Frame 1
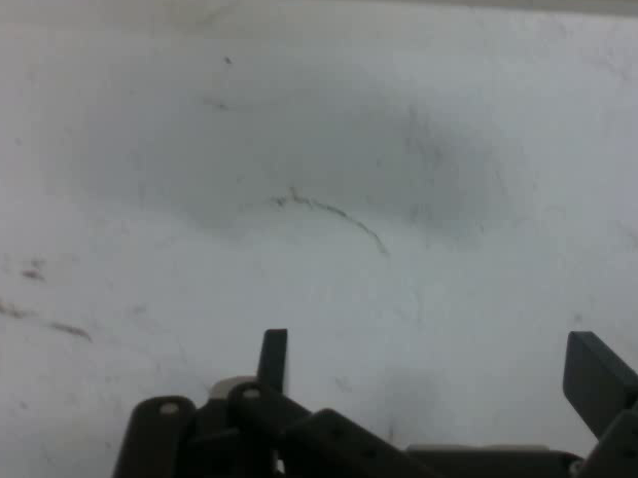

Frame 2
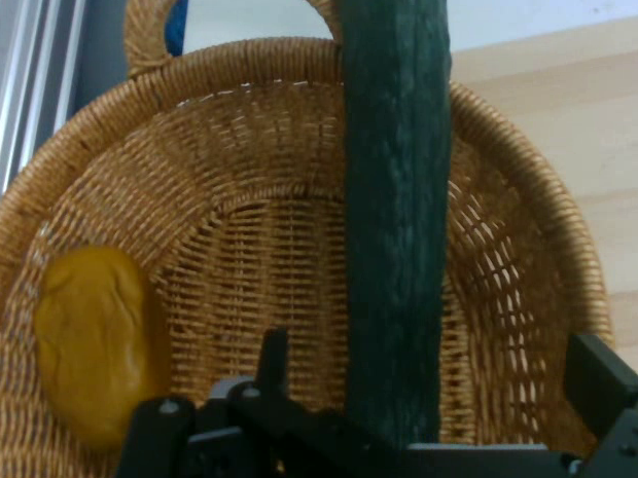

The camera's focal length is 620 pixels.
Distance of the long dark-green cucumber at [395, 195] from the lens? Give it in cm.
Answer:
21 cm
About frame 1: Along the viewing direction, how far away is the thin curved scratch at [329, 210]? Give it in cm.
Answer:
25 cm
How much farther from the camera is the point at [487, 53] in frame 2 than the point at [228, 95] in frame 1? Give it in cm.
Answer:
9 cm
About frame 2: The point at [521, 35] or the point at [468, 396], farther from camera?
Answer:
the point at [521, 35]
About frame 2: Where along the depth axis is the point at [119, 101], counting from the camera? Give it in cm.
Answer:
28 cm
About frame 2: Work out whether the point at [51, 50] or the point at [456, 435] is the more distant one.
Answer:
the point at [51, 50]
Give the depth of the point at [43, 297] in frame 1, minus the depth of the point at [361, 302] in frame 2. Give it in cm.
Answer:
3 cm
